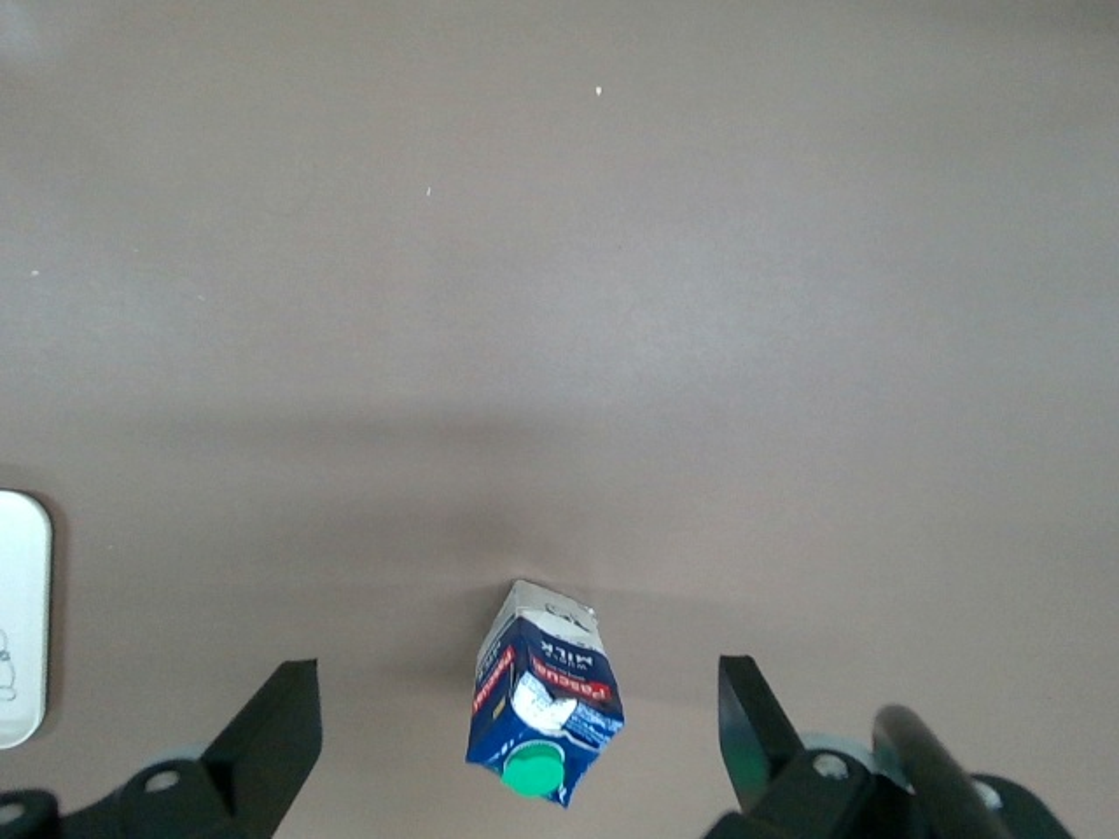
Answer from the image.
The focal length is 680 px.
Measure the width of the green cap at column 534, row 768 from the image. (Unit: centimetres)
approximately 3.3 cm
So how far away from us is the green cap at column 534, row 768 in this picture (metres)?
approximately 0.370 m
